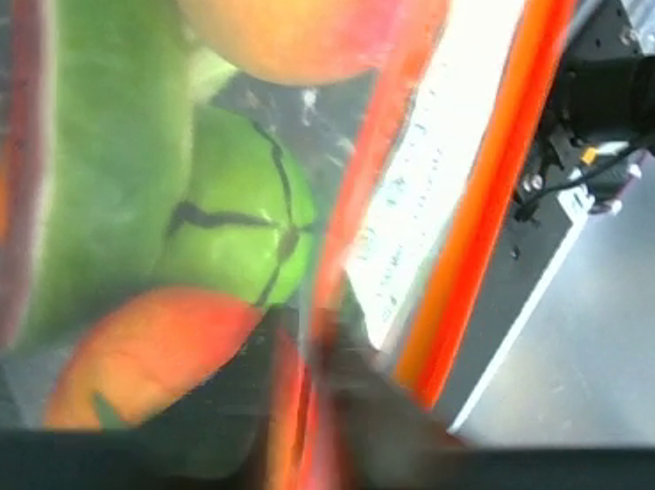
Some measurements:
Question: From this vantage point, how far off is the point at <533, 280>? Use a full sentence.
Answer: Looking through the camera, the point at <533, 280> is about 529 millimeters away.

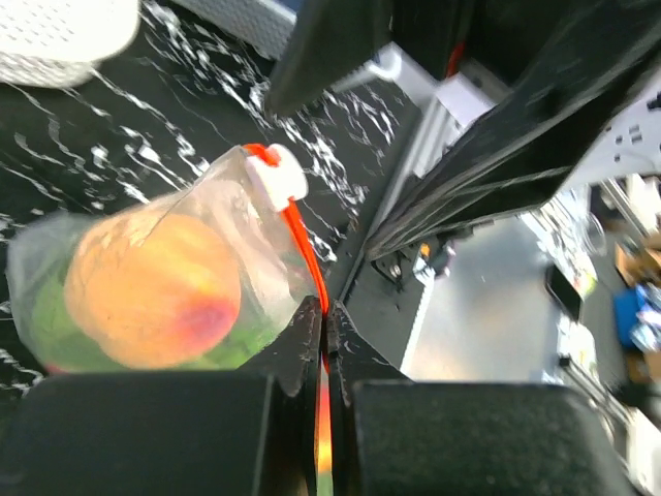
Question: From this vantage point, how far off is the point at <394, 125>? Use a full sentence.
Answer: Looking through the camera, the point at <394, 125> is about 692 millimeters away.

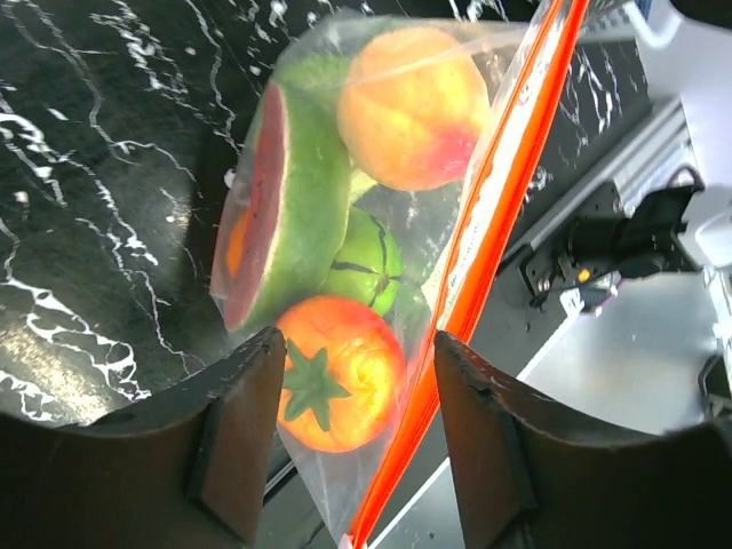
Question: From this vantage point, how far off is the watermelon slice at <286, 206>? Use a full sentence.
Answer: Looking through the camera, the watermelon slice at <286, 206> is about 218 millimeters away.

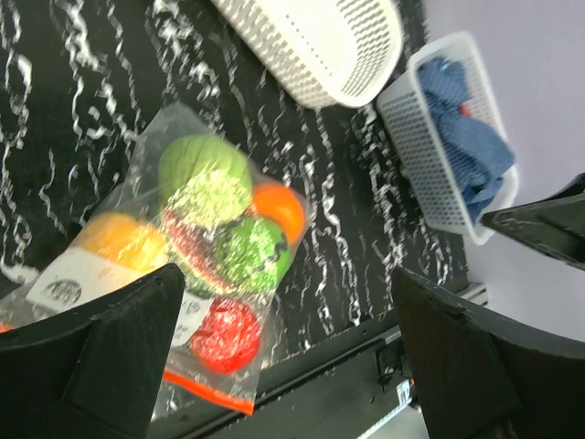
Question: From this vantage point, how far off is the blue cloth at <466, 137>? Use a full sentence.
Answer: Looking through the camera, the blue cloth at <466, 137> is about 560 millimeters away.

